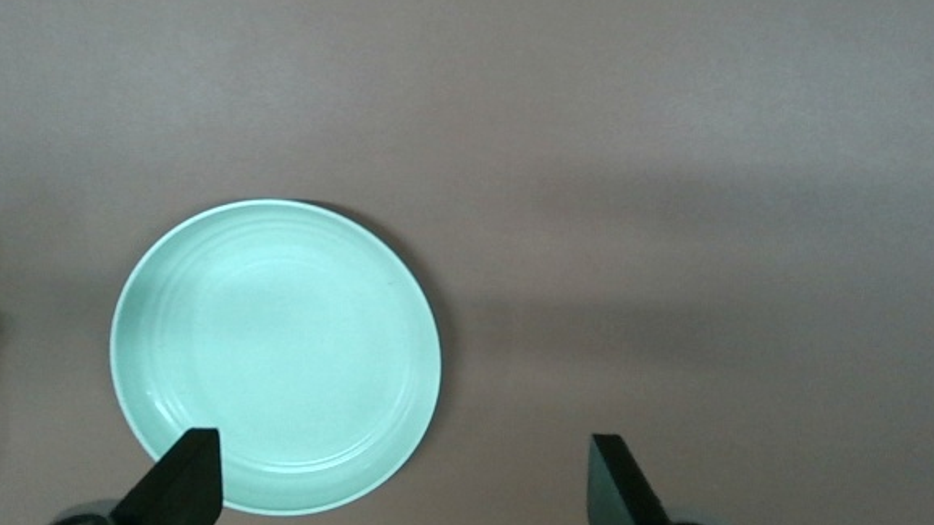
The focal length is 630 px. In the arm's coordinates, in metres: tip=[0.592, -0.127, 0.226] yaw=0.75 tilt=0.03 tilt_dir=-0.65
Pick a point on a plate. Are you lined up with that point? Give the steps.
Plate: pixel (275, 354)
Going straight down, the gripper lands at: (425, 297)
Error right in the image ~ -0.098 m
Error up in the image ~ -0.040 m
Image right, in the arm's axes = (cos(yaw), sin(yaw)) = (cos(0.75), sin(0.75)) = (0.732, 0.682)
Image up, in the arm's axes = (-sin(yaw), cos(yaw)) = (-0.682, 0.732)
Move = error right * image right + error up * image up = -0.098 * (0.732, 0.682) + (-0.040) * (-0.682, 0.732) = (-0.044, -0.096) m
Goal = tip + move = (0.592, -0.127) + (-0.044, -0.096) = (0.548, -0.223) m
Length of the move = sqrt((-0.044)**2 + (-0.096)**2) = 0.106 m
Lined up (within 0.02 m)? 0.106 >= 0.02, so no
